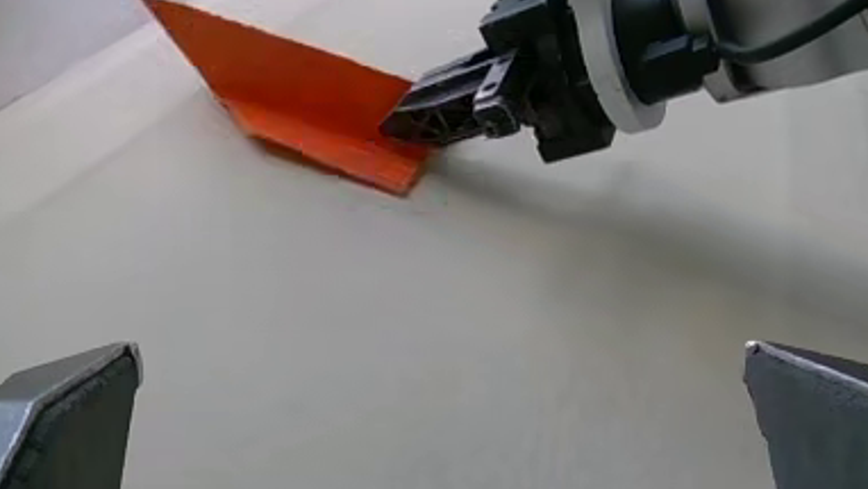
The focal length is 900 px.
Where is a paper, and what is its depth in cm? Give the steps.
Pixel: (296, 92)
Endpoints: (264, 141), (300, 41)
Apparent size = √((300 - 264)² + (141 - 41)²) = 106 px
Physical size ≈ 4.6 cm
Distance from the camera = focal length × physical size / apparent size = 900 × 4.6 / 106 = 39.1 cm
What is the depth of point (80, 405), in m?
0.083
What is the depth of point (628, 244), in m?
0.374
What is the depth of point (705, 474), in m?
0.279
